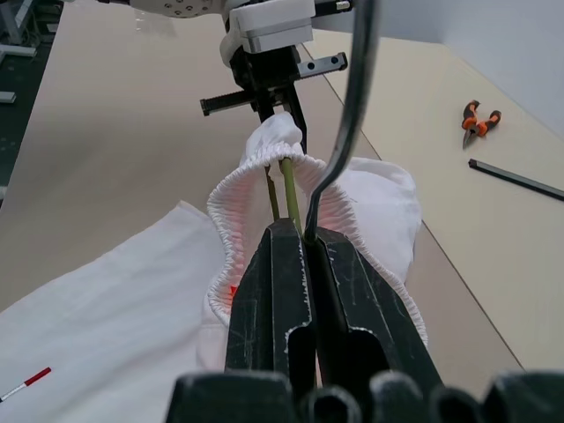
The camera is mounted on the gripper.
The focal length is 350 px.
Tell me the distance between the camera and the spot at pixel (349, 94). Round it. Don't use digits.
Three inches
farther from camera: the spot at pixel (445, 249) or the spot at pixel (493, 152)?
The spot at pixel (493, 152)
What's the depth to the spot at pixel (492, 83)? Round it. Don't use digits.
Twenty-seven inches
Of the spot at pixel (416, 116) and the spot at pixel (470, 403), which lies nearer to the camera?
The spot at pixel (470, 403)
